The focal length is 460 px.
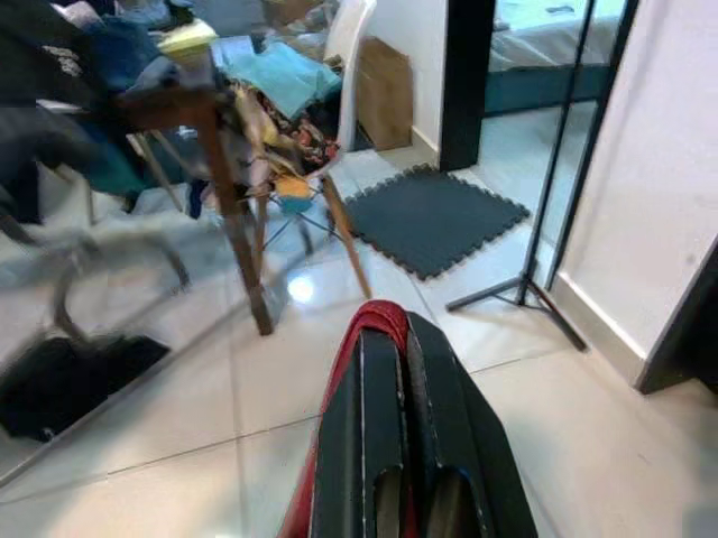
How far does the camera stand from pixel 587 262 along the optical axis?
113.5 cm

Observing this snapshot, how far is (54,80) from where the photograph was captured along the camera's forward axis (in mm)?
892

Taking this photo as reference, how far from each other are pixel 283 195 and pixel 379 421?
3.418 feet

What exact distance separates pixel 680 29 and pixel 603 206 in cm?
37.9

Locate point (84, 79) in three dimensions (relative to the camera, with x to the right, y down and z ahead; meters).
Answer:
(-0.550, -0.379, 0.905)

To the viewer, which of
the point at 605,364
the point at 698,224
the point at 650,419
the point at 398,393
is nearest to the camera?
the point at 398,393

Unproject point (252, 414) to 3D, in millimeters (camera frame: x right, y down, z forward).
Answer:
(-264, 373, 1137)

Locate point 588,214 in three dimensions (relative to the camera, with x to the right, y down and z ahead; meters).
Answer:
(0.558, -0.125, 1.084)

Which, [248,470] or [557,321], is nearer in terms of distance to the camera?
[248,470]

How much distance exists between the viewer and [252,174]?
40.35 inches

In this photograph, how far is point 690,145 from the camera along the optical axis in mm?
798

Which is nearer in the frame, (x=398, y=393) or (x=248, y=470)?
(x=398, y=393)

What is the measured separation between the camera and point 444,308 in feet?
4.31

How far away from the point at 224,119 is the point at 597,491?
1067mm

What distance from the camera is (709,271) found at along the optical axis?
0.81m

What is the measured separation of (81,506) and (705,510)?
1250mm

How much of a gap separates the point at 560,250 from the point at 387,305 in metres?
1.16

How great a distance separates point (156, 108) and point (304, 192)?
1.183 ft

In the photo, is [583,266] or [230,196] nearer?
[230,196]

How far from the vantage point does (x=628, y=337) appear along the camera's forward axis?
105.3cm

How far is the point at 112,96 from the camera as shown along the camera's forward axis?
3.082 feet

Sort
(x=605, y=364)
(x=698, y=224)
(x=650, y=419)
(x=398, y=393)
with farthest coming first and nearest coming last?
(x=605, y=364), (x=650, y=419), (x=698, y=224), (x=398, y=393)

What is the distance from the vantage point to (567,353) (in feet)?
3.73
